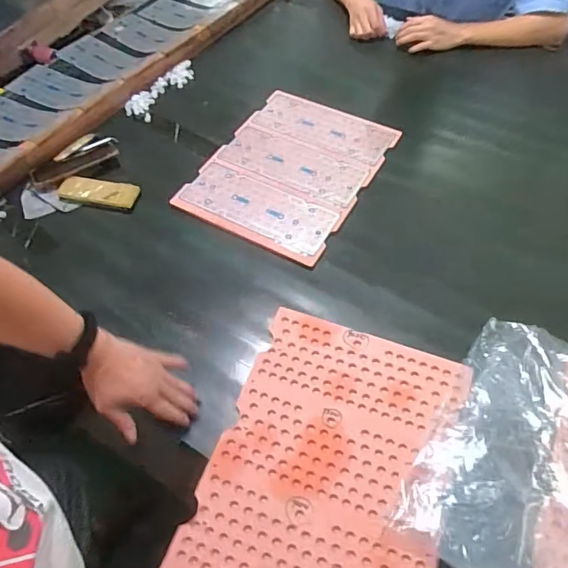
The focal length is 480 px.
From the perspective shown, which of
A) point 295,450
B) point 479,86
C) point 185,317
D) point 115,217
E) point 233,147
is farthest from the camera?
point 479,86

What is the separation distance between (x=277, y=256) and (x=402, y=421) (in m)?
0.317

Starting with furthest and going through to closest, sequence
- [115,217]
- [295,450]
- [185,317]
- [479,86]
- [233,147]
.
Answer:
[479,86] > [233,147] > [115,217] > [185,317] > [295,450]

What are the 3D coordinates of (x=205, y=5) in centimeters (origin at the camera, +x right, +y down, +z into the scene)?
(-20.1, -71.0, 123.6)

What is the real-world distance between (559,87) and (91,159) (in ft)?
3.179

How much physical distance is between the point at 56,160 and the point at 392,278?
658 mm

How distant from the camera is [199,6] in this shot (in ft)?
4.041

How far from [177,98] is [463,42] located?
0.647m

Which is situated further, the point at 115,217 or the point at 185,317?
the point at 115,217

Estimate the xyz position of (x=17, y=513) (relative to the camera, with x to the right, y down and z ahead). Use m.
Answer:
(-0.186, 0.161, 0.339)

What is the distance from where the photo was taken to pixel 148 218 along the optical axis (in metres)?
0.836

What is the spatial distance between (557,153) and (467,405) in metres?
0.572

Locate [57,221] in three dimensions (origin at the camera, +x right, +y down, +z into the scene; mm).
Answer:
(-393, -109, 840)

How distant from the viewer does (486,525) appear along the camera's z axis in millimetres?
543

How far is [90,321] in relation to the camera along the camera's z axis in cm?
56.3

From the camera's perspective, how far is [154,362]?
2.006 feet

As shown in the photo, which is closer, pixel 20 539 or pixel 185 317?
pixel 20 539

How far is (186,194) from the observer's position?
85.6cm

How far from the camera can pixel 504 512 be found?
54.9 cm

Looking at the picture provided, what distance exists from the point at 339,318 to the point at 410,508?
0.268 meters

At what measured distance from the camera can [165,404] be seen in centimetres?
59.7

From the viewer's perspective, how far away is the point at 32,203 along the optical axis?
84.6 cm

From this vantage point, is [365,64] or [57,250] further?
[365,64]
